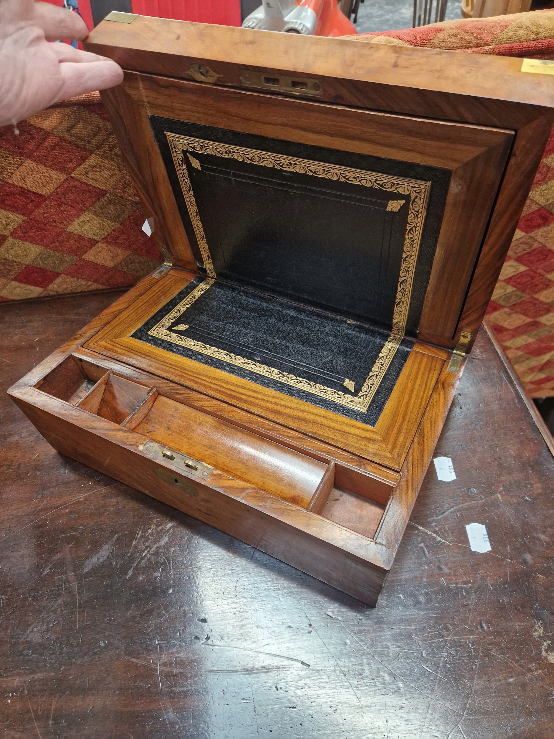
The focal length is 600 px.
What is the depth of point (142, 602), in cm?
51.5
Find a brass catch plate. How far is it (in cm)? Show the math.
Position in the image: (281, 82)
Edge pixels: (240, 76), (322, 88)
Span in the image = √((322 - 240)² + (88 - 76)²) = 83 px
Real span ≈ 6.3 cm
Distance from the camera = focal length · real span / span in the image = 600 · 6.3 / 83 = 45.5 cm
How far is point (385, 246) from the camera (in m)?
0.526
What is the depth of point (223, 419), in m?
0.552
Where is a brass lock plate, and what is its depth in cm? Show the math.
Position in the image: (176, 459)
Edge pixels: (139, 446), (210, 473)
Span in the image = √((210 - 139)² + (473 - 446)²) = 76 px
Real span ≈ 6.2 cm
Distance from the camera = focal length · real span / span in the image = 600 · 6.2 / 76 = 48.9 cm
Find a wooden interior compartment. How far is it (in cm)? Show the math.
Position in the image: (232, 450)
Edge pixels: (138, 411), (328, 490)
Span in the image = √((328 - 138)² + (490 - 411)²) = 206 px
Real span ≈ 18.5 cm
Distance from the camera = focal length · real span / span in the image = 600 · 18.5 / 206 = 53.9 cm
